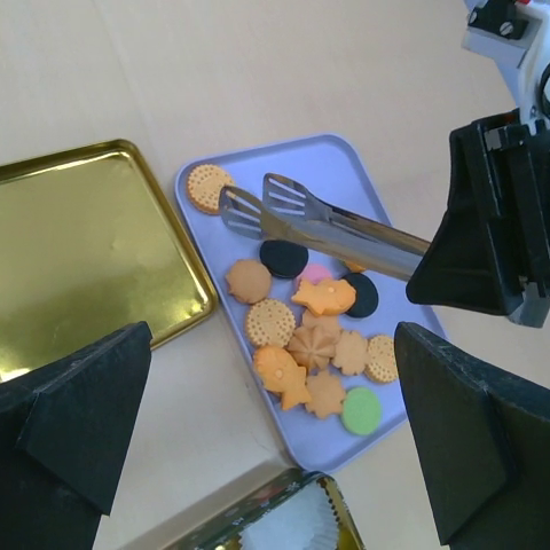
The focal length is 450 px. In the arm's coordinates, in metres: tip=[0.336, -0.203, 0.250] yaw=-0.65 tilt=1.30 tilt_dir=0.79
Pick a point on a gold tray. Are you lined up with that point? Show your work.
Gold tray: at (53, 251)
Spot straight below the gripper: (155, 404)
Offset right in the image ≈ -0.091 m
Offset up in the image ≈ 0.111 m
Image right, in the arm's axes = (cos(yaw), sin(yaw)) = (cos(-0.65), sin(-0.65)) = (0.796, -0.605)
Image up, in the arm's axes = (-sin(yaw), cos(yaw)) = (0.605, 0.796)
Move = offset right × image right + offset up × image up = -0.091 × (0.796, -0.605) + 0.111 × (0.605, 0.796) = (-0.005, 0.143) m
New position = tip + move = (0.336, -0.203) + (-0.005, 0.143) = (0.331, -0.060) m
Distance to move = √((-0.005)² + 0.143²) = 0.143 m
Lined up (within 0.02 m)? 0.143 ≥ 0.02, so no
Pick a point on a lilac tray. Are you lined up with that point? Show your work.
Lilac tray: at (323, 160)
Spot straight below the gripper: (155, 404)
Offset right in the image ≈ 0.151 m
Offset up in the image ≈ 0.266 m
Image right, in the arm's axes = (cos(yaw), sin(yaw)) = (cos(-0.65), sin(-0.65)) = (0.796, -0.605)
Image up, in the arm's axes = (-sin(yaw), cos(yaw)) = (0.605, 0.796)
Move = offset right × image right + offset up × image up = 0.151 × (0.796, -0.605) + 0.266 × (0.605, 0.796) = (0.281, 0.120) m
New position = tip + move = (0.336, -0.203) + (0.281, 0.120) = (0.617, -0.083) m
Distance to move = √(0.281² + 0.120²) = 0.306 m
Lined up (within 0.02 m)? 0.306 ≥ 0.02, so no
